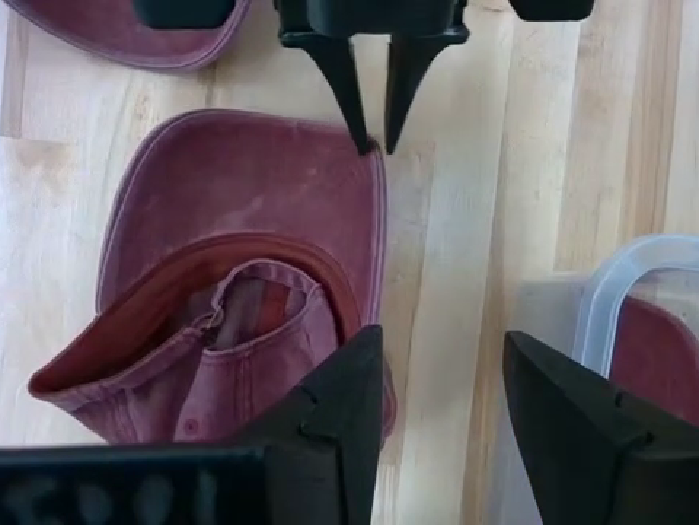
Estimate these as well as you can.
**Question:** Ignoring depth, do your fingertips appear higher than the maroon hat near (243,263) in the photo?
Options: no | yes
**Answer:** no

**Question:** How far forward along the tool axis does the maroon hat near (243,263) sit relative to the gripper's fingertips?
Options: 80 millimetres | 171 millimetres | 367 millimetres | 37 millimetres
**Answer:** 171 millimetres

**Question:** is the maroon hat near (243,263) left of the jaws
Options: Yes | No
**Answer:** Yes

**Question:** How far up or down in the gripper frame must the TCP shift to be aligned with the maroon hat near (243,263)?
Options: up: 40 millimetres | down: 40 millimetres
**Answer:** down: 40 millimetres

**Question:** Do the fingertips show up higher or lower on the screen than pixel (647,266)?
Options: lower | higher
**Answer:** lower

